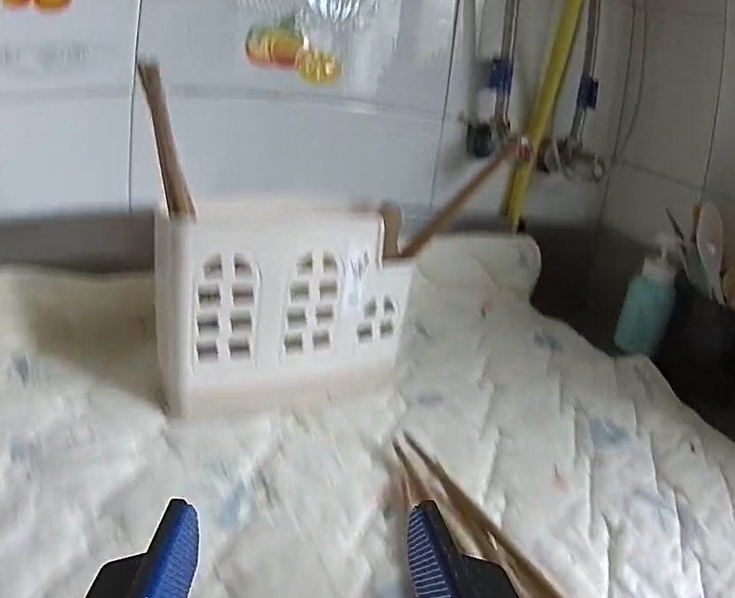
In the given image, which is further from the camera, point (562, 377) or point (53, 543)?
point (562, 377)

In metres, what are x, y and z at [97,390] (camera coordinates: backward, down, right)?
(-0.367, 0.065, -0.203)

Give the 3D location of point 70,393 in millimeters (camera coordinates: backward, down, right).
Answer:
(-355, 66, -220)

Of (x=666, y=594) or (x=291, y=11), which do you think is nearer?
(x=666, y=594)

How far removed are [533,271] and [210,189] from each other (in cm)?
41.9

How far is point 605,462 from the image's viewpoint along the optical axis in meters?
0.382

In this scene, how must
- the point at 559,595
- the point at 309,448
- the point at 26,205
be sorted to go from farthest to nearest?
the point at 26,205
the point at 309,448
the point at 559,595

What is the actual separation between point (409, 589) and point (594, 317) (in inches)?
23.52

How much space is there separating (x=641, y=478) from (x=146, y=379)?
397 millimetres

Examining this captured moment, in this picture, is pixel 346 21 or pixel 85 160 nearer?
pixel 85 160

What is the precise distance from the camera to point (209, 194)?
0.496 metres

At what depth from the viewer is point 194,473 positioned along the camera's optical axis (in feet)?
0.994

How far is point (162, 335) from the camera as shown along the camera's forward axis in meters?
0.351

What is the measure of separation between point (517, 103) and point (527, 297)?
9.96 inches

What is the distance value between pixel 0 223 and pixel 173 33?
226 millimetres

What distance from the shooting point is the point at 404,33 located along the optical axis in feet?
1.731

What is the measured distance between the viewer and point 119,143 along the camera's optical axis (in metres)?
0.435

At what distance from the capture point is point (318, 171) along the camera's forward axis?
54.1 cm

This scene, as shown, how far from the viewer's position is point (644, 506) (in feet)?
1.091

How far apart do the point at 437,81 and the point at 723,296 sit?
17.22 inches

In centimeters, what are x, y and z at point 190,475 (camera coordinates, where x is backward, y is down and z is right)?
(-30.1, 10.5, -10.6)

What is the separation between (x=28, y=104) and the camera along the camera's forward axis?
37.9 centimetres

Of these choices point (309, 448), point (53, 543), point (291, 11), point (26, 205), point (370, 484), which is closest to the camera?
point (53, 543)
